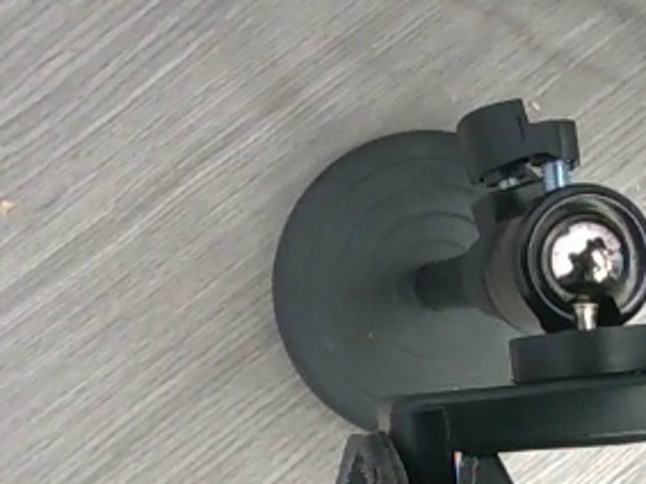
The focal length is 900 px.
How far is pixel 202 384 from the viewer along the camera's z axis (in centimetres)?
33.0

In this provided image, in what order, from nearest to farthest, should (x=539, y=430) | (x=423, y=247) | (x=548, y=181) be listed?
(x=539, y=430) → (x=548, y=181) → (x=423, y=247)

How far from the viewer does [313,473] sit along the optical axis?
0.327 m

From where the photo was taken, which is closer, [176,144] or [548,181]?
[548,181]

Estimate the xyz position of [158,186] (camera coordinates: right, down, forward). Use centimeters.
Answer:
(-5.7, -1.9, 33.6)

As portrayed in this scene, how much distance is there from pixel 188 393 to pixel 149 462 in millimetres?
28

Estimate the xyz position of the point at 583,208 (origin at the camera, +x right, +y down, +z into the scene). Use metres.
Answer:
(0.042, -0.005, 0.143)

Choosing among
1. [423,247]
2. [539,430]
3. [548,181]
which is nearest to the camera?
[539,430]

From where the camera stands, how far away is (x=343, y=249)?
0.320 metres

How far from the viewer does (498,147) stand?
15.8 centimetres

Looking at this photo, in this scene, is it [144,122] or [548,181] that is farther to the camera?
[144,122]

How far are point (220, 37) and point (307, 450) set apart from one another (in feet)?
0.500

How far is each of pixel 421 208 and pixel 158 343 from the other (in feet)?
0.347

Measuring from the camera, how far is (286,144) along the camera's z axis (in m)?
0.337

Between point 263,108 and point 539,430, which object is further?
point 263,108

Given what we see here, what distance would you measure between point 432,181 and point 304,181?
1.87 inches

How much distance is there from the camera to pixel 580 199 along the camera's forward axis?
0.143 meters

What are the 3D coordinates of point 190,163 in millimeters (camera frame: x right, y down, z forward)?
(-46, -27, 336)

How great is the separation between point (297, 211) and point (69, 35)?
0.101 meters

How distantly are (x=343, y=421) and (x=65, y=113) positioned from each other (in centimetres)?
14.7

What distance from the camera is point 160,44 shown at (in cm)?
34.0

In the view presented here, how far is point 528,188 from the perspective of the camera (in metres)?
0.157

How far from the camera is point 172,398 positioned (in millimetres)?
330
